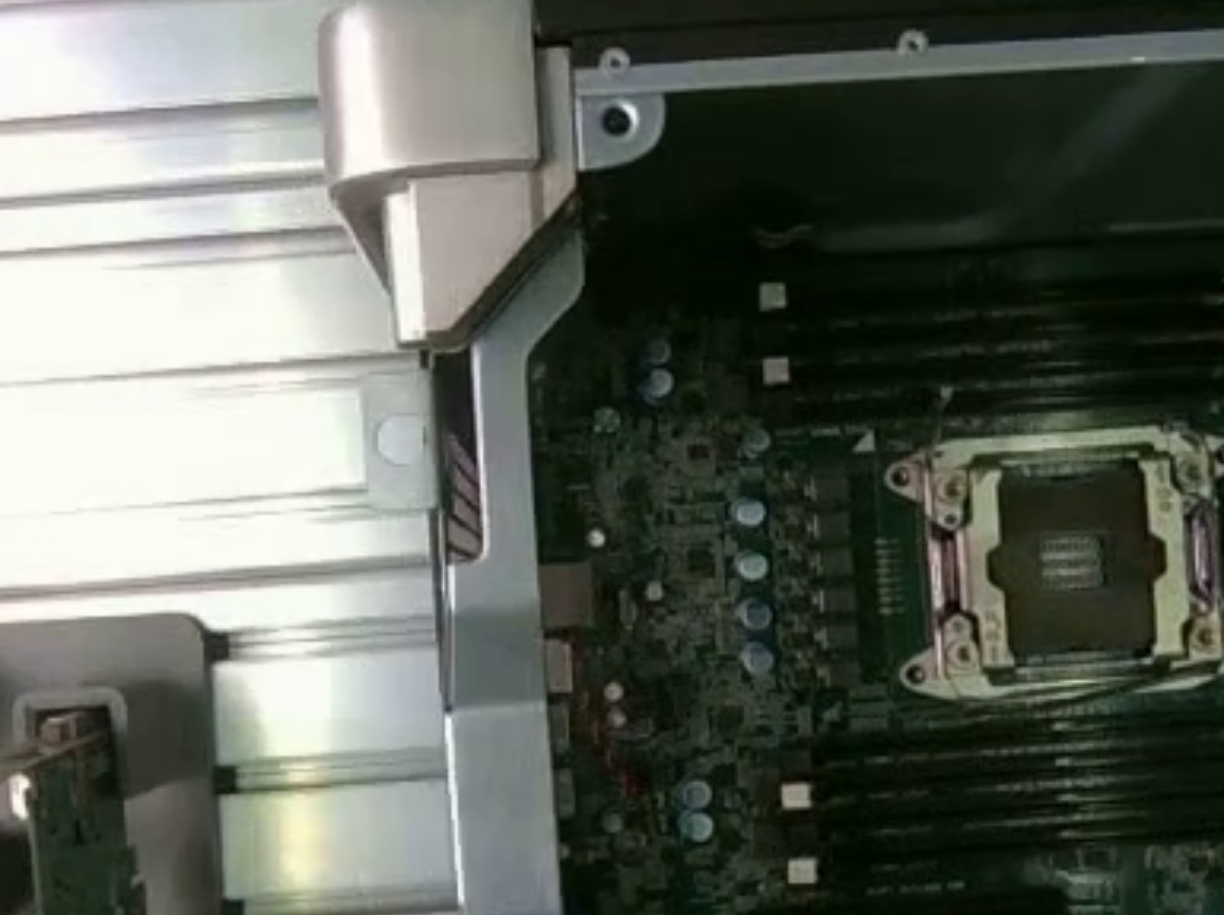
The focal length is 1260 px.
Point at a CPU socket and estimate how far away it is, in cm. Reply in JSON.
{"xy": [1069, 541], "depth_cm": 35.3}
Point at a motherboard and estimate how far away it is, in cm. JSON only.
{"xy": [1053, 643], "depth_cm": 35.3}
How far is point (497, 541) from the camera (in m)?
0.220
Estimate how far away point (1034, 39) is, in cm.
20.8
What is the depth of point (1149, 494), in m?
0.352
